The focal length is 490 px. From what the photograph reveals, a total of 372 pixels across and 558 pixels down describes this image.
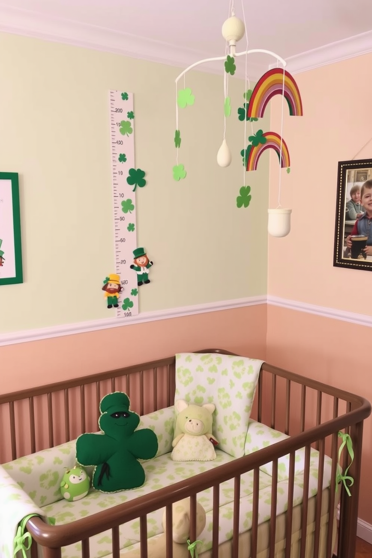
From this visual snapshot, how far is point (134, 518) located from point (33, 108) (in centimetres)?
147

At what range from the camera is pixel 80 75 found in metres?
1.97

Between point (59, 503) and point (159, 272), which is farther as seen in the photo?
point (159, 272)

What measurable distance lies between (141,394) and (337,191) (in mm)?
1288

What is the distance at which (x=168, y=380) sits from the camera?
237cm

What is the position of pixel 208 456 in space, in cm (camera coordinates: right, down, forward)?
(10, 75, 209)

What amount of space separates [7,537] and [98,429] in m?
0.92

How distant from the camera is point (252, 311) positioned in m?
2.69

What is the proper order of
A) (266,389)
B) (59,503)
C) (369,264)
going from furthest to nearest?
(266,389)
(369,264)
(59,503)

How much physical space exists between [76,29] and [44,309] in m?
1.10

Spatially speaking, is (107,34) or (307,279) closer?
(107,34)

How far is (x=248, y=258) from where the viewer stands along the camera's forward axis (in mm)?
2643

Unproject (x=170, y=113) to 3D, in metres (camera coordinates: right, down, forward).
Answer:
(-0.07, -0.75, 2.24)

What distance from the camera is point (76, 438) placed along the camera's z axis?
6.95ft

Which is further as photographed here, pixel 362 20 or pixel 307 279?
pixel 307 279

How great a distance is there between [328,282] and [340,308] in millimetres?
138

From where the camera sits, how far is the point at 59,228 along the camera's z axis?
1.99 meters

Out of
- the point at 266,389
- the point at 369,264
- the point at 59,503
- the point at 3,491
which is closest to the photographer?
the point at 3,491

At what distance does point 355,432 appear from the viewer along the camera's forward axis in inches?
71.5

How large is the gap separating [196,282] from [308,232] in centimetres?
61

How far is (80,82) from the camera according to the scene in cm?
197

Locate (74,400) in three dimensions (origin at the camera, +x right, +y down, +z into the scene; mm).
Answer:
(-476, 517, 2102)

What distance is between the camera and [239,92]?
2473 millimetres
